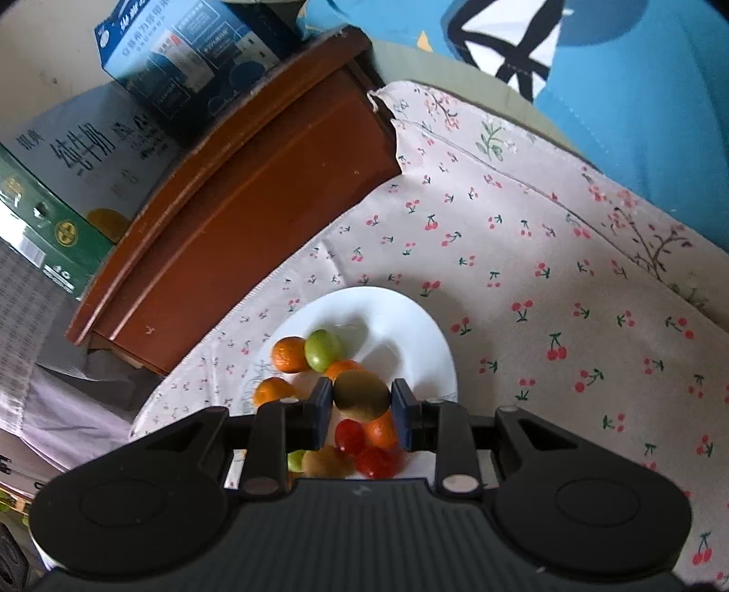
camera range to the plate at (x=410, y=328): 232 mm.
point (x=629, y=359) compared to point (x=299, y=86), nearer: Point (x=629, y=359).
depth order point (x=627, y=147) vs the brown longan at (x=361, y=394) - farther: The brown longan at (x=361, y=394).
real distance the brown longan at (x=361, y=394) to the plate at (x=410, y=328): 102 mm.
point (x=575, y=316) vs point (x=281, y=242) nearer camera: Point (x=575, y=316).
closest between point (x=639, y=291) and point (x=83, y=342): Point (x=639, y=291).
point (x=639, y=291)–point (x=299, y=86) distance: 295 mm.
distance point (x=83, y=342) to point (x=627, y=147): 541 mm.
